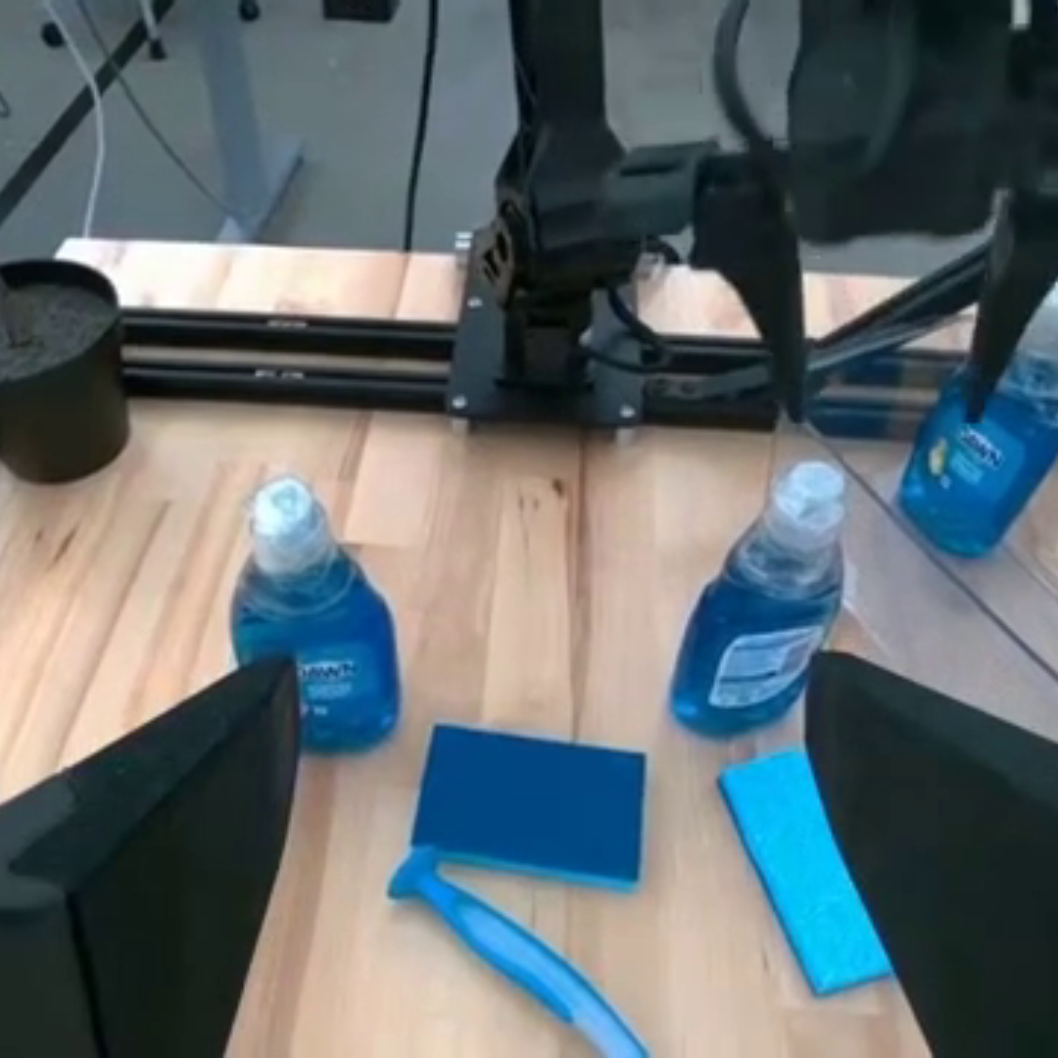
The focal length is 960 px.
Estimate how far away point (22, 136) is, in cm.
264.0
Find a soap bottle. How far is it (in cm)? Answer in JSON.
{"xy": [980, 459], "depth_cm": 51.0}
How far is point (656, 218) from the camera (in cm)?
31.1
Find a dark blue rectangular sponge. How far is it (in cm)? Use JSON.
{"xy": [530, 806], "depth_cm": 44.5}
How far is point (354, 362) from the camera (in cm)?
66.1
